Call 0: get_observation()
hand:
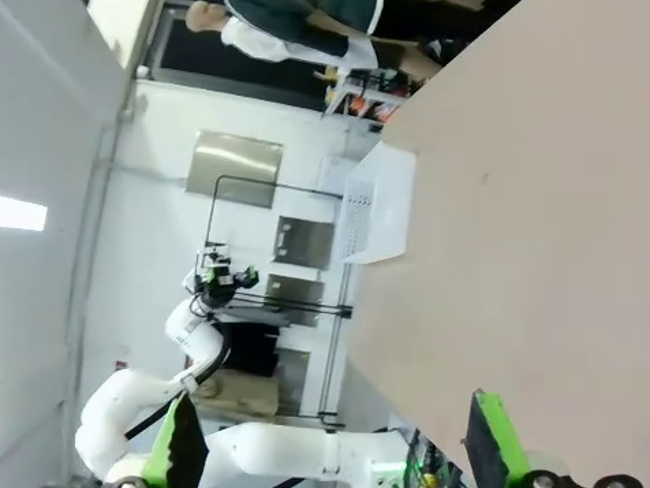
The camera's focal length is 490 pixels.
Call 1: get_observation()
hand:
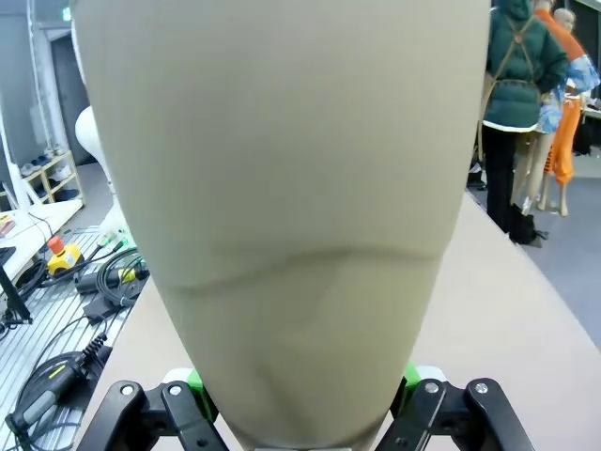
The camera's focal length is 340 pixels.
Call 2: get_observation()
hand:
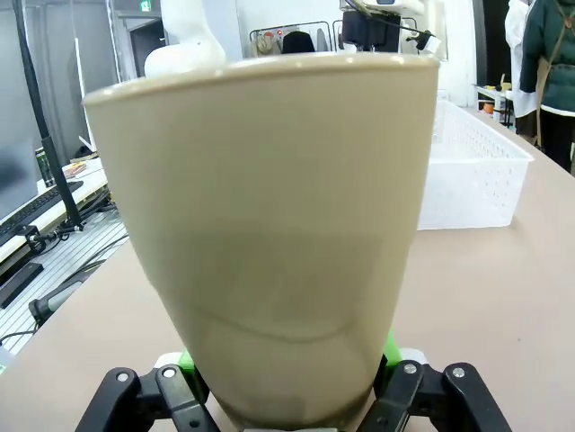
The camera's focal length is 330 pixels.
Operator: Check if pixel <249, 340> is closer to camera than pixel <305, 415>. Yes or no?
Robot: Yes.
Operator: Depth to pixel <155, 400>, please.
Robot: 9 cm.
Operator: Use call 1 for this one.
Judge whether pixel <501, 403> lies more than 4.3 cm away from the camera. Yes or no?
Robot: Yes.
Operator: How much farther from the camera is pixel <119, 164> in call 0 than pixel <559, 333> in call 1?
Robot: 363 cm.
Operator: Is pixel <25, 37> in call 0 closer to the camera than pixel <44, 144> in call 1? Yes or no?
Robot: Yes.
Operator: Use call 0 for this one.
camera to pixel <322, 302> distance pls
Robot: 416 cm.
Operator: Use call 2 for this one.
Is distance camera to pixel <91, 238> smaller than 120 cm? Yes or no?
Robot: Yes.
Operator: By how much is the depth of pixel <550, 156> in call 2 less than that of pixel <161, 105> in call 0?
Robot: 270 cm.
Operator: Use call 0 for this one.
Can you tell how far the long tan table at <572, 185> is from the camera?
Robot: 43 cm.
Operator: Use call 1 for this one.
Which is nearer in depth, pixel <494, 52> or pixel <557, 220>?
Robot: Pixel <494, 52>.
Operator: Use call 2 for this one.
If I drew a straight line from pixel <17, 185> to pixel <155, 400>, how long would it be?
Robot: 118 cm.
